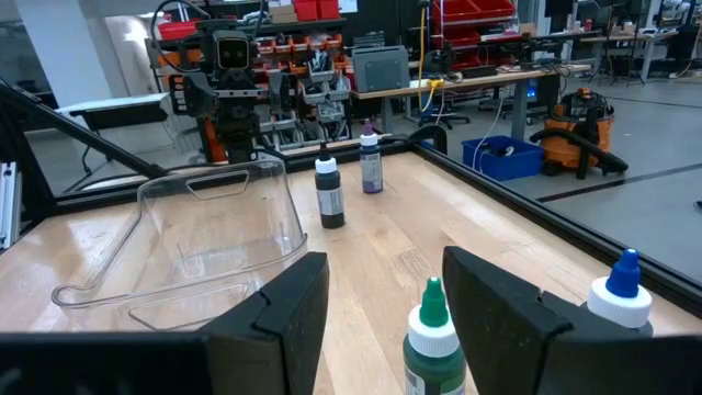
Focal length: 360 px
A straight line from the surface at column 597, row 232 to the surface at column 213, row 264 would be 45 cm long.
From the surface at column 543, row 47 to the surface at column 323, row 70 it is 234 cm.
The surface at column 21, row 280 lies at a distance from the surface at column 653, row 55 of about 592 cm.
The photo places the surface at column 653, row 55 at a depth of 429 cm.
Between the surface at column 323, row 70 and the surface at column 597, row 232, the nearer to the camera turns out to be the surface at column 597, row 232.
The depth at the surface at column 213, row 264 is 44 cm.
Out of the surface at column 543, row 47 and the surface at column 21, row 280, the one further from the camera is the surface at column 543, row 47.
